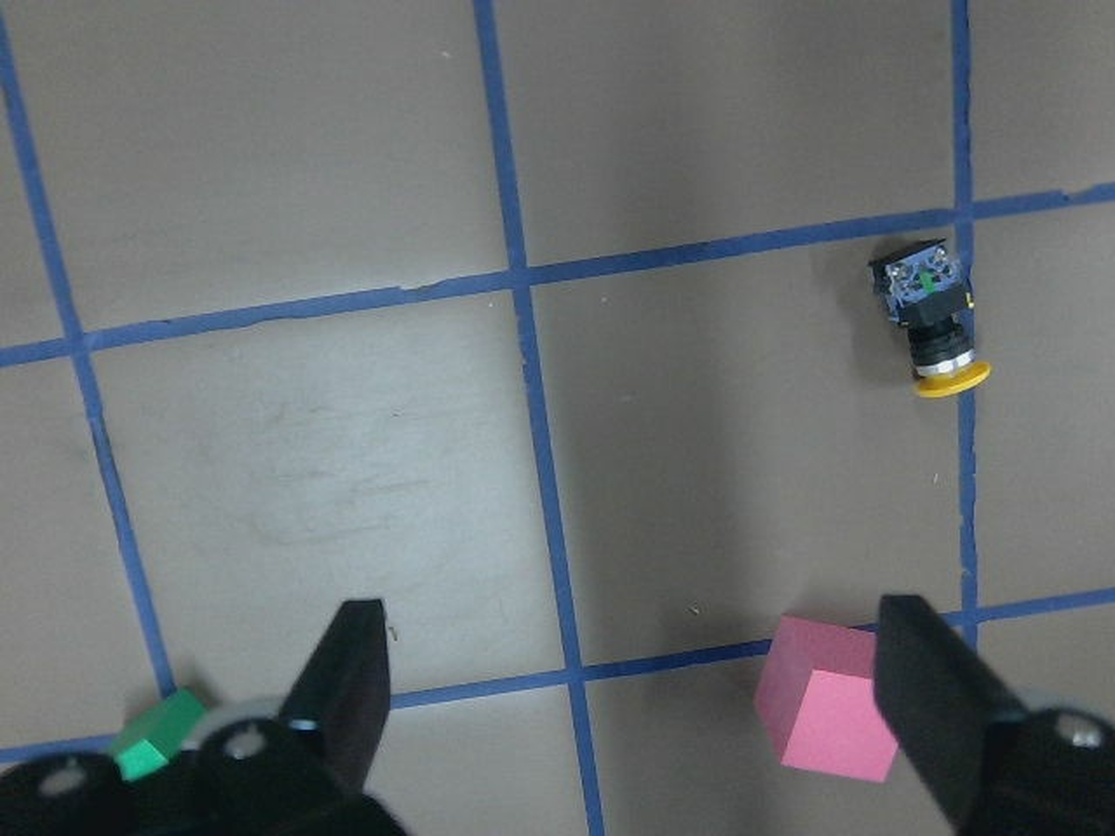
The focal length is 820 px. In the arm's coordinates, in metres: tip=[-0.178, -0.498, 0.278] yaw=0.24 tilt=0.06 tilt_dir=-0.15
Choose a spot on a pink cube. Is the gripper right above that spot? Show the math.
Pink cube: pixel (814, 701)
Spot straight below the gripper: (577, 366)
Gap right in the picture ≈ 0.120 m
Gap up in the picture ≈ -0.173 m
Picture right, in the arm's axes = (cos(yaw), sin(yaw)) = (cos(0.24), sin(0.24)) = (0.971, 0.238)
Picture up, in the arm's axes = (-sin(yaw), cos(yaw)) = (-0.238, 0.971)
Move = gap right · picture right + gap up · picture up = 0.120 · (0.971, 0.238) + (-0.173) · (-0.238, 0.971) = (0.158, -0.139) m
New position = tip + move = (-0.178, -0.498) + (0.158, -0.139) = (-0.020, -0.637) m
Distance to move = √(0.158² + (-0.139)²) = 0.210 m
Lined up (within 0.02 m)? 0.210 ≥ 0.02, so no
